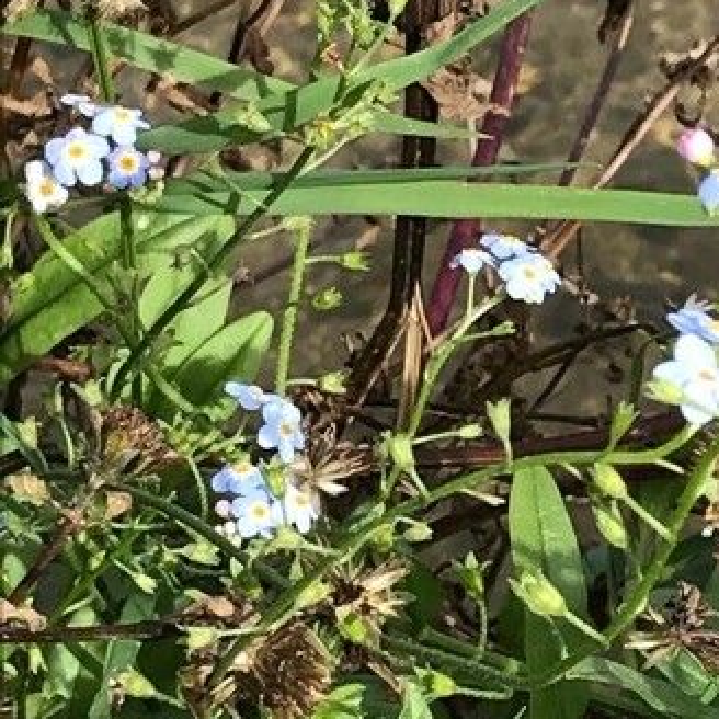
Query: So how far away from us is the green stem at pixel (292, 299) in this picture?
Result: It's about 32.1 centimetres away.
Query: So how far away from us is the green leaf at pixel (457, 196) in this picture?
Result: It's about 31.1 centimetres away.
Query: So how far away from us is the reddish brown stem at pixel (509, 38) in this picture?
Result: It's about 36.0 centimetres away.
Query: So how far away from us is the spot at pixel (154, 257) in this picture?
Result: It's about 34.2 centimetres away.
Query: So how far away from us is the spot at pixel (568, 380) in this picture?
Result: It's about 45.4 centimetres away.
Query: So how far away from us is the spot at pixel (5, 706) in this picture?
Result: It's about 32.2 centimetres away.
